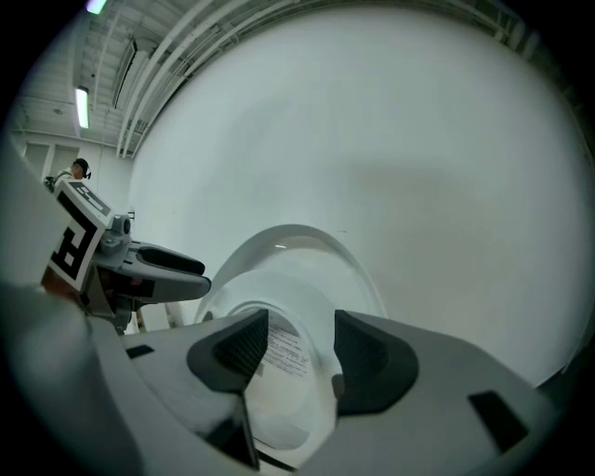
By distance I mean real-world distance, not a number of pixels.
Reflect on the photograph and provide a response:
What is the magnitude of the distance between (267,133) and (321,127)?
0.515 feet

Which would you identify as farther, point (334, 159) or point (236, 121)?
point (236, 121)

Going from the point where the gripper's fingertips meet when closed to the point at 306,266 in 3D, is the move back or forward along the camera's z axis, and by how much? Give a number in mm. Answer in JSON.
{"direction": "forward", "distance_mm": 142}

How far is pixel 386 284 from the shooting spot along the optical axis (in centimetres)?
23.2

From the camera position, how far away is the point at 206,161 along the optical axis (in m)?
0.442

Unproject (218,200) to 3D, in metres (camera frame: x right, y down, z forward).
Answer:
(-0.258, -0.129, 0.404)

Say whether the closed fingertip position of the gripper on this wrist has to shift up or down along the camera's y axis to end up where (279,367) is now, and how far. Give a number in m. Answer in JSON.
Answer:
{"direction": "down", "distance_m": 0.200}

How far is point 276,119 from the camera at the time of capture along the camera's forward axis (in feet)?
1.060

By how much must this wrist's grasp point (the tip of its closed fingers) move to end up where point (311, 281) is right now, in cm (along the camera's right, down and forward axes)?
(2.8, 1.8, 13.2)

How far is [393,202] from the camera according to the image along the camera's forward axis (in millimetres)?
227

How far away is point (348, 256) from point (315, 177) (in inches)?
7.17

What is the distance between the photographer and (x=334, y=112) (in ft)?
0.863

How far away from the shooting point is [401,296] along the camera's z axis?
219 mm

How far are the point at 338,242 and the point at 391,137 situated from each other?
25.6 centimetres

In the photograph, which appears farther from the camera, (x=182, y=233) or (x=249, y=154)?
(x=182, y=233)

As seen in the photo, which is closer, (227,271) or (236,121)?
(227,271)

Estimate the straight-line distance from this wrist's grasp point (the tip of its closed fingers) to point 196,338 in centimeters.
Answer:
7.0

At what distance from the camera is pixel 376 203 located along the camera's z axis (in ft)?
0.787

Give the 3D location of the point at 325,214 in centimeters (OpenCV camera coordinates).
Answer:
(5.2, -5.3, 27.6)

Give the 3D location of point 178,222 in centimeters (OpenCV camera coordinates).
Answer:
(-54.9, -8.2, 52.1)

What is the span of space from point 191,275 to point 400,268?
317 mm

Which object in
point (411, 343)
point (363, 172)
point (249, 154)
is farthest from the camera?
point (249, 154)

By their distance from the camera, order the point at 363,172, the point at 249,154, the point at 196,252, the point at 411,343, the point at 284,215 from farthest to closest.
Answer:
the point at 196,252 > the point at 249,154 > the point at 284,215 > the point at 363,172 > the point at 411,343

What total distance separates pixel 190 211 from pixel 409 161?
2.337 feet

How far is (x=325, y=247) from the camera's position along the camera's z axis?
242 millimetres

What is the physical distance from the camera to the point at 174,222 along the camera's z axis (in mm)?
544

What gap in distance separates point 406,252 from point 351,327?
0.212 m
